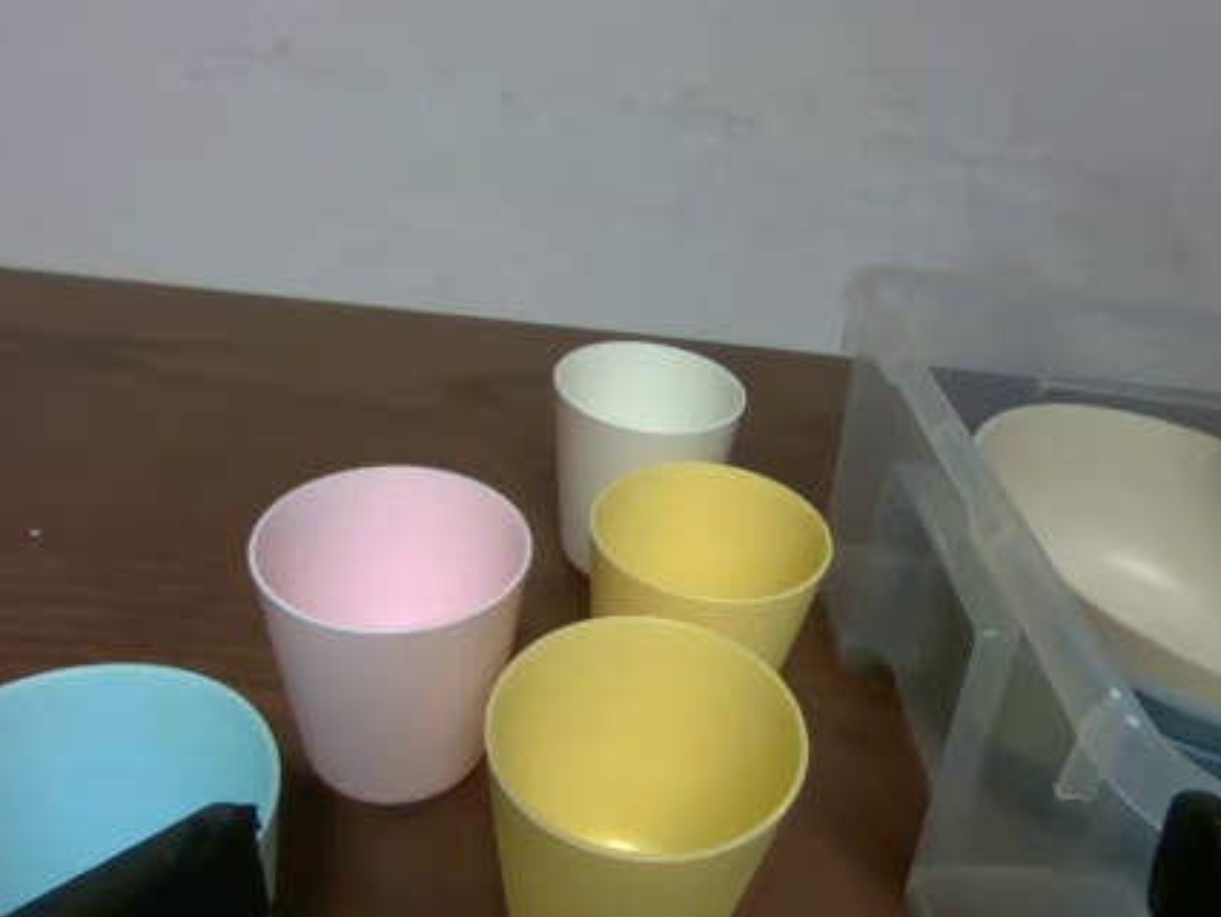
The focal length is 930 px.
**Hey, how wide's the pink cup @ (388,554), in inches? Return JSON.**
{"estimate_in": 2.4}

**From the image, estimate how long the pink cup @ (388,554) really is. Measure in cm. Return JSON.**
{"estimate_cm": 10.0}

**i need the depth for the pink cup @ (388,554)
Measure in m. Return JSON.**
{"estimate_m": 0.295}

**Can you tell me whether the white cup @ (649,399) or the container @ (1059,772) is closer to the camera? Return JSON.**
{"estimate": "container"}

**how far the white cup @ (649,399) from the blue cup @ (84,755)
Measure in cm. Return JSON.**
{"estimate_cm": 24.0}

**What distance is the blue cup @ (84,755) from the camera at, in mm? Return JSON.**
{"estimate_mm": 209}

